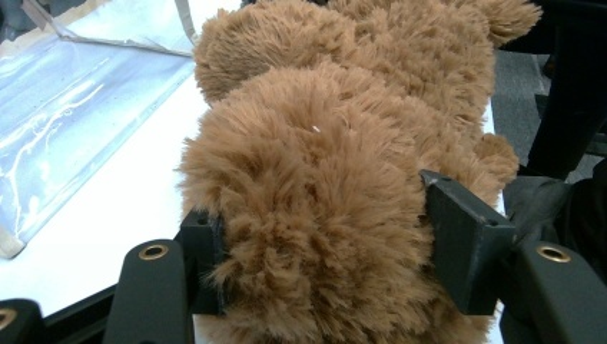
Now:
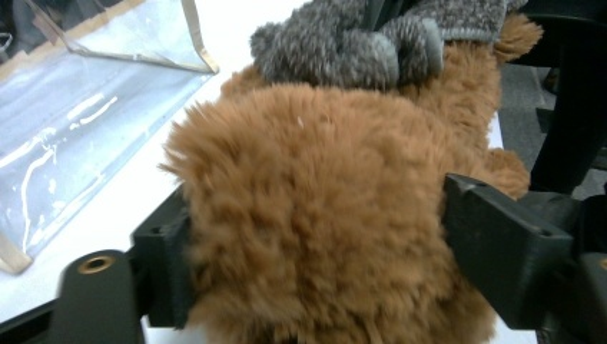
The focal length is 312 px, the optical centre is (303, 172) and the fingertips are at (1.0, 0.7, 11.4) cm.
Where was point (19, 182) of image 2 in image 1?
[10, 169]
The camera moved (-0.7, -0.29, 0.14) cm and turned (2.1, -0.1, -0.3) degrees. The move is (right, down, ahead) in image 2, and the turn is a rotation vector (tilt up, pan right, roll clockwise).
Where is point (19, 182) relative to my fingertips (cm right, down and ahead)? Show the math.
In image 1: (10, 169)
Lens distortion: small
Corrected for the turn = (10, 169) rotated by (-2.1, 0.1, 0.3) degrees = (11, 179)
Parallax in x = 11 - 19 = -8 px, too small to triangulate
Depth by eye ≈ 24.0 cm
Right of the camera ≈ -22.1 cm
Down from the camera ≈ 0.8 cm
From the fingertips = (right, down, depth) - fingertips = (-22.1, 0.8, 24.0) - (1.0, 0.7, 11.4) = (-23.1, 0.1, 12.6) cm
Would closing now pinch that exact spot? no
